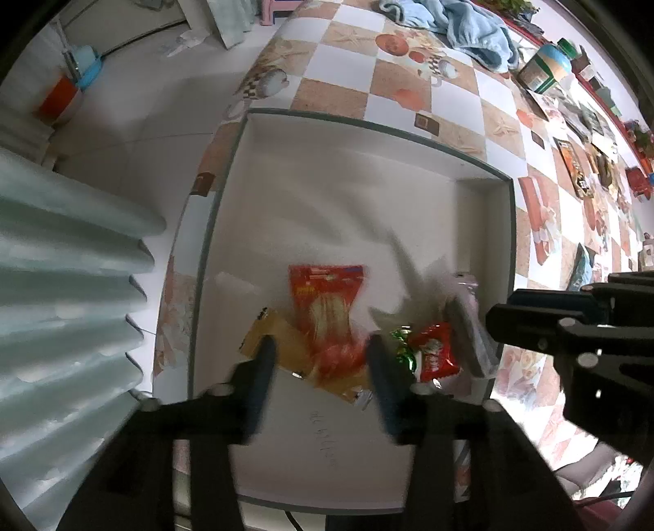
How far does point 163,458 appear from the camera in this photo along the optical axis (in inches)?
1.81

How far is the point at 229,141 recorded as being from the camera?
0.560ft

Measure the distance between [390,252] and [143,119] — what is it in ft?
3.920

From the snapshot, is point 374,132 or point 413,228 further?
point 413,228

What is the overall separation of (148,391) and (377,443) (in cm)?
88.3

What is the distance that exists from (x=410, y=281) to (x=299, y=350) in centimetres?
8.8

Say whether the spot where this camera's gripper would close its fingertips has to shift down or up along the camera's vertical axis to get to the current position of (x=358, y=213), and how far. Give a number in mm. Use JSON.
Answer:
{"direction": "up", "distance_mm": 79}

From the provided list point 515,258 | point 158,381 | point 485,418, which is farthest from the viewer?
point 158,381

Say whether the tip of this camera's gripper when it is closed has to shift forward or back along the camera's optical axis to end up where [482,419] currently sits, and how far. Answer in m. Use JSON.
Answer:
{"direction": "back", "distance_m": 0.073}

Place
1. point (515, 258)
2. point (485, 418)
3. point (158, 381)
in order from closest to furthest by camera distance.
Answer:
point (485, 418) < point (515, 258) < point (158, 381)

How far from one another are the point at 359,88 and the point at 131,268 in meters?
0.754

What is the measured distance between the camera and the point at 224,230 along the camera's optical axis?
153mm

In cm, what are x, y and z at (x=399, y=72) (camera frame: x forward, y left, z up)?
(18.1, -7.7, 20.5)

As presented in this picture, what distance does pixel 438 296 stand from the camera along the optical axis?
0.168 metres

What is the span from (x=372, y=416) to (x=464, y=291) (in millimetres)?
111

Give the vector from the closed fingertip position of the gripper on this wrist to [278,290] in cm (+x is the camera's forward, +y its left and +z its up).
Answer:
(3.4, 2.8, 2.7)

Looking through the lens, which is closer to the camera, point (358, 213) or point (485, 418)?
point (485, 418)

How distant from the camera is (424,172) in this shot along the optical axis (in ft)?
0.565

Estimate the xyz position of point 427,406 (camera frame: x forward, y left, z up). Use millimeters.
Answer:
(63, -31, -38)

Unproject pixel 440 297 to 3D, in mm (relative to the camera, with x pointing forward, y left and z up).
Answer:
(167, -85, -13)

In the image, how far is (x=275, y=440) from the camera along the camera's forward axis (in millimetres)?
160

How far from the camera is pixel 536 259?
177 mm

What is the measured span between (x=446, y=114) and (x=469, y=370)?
0.222 metres

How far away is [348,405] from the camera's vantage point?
0.533 ft

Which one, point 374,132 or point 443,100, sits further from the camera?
point 443,100

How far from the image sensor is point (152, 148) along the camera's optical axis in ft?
2.373

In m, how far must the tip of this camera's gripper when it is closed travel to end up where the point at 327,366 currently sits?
0.023
